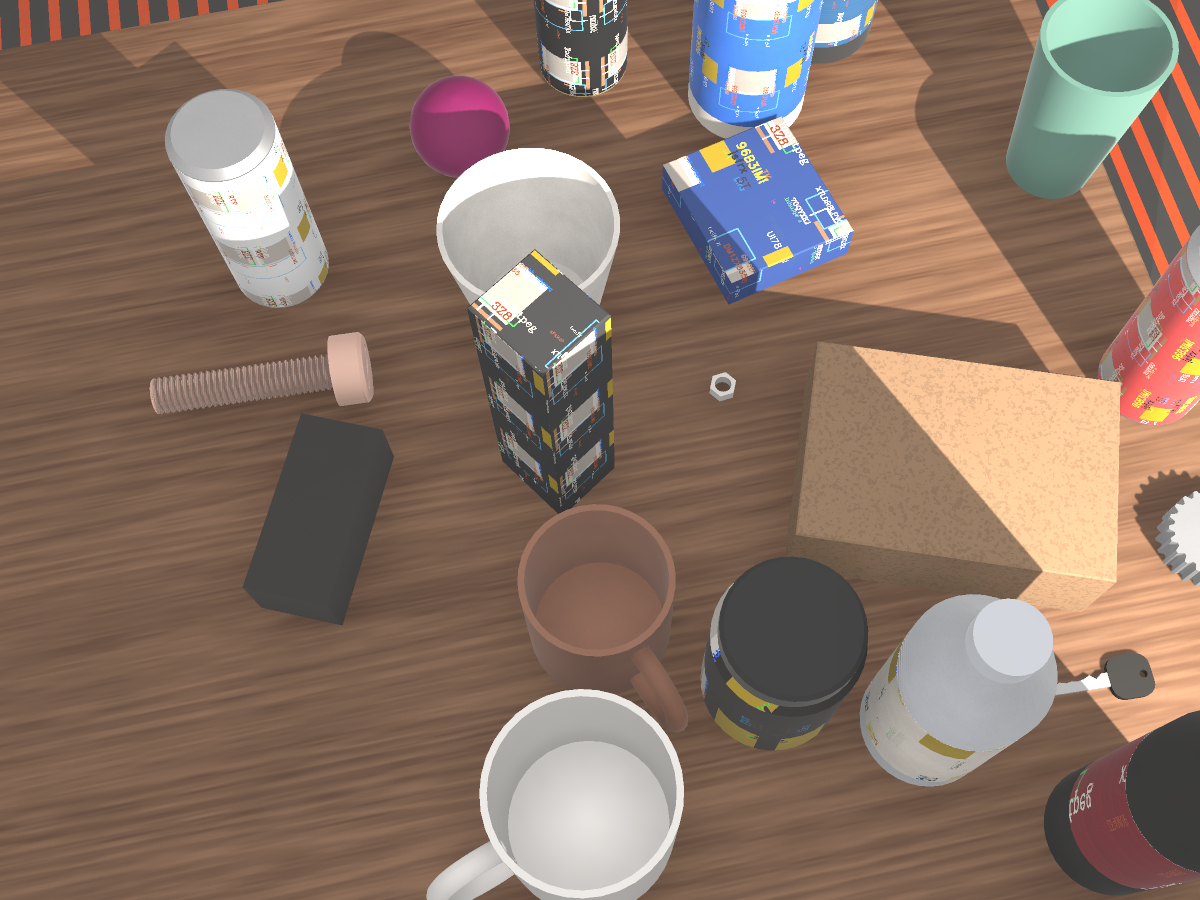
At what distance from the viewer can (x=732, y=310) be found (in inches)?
29.67

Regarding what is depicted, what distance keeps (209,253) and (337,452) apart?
17.0 centimetres

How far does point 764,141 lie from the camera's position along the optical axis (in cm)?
76.5

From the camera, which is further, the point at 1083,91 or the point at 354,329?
the point at 354,329

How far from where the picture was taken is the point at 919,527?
2.119ft

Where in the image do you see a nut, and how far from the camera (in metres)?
(724, 379), 0.734 metres

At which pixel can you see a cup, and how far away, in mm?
[1077, 113], 694 mm

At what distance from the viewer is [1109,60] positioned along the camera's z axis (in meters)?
0.733

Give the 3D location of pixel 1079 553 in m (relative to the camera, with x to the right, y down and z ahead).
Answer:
(0.227, 0.049, 0.639)

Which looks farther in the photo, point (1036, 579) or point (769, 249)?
point (769, 249)

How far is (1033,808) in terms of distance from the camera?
0.649m

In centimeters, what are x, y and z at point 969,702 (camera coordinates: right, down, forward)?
(14.6, 10.0, 53.4)

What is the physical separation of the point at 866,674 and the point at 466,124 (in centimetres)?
36.3

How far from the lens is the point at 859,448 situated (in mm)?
662

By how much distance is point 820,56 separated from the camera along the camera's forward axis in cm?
81.0

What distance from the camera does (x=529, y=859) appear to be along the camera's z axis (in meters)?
0.640

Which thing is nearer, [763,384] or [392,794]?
[392,794]

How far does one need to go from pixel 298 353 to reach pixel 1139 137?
52.30 inches

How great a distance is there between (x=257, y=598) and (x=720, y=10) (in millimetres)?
383
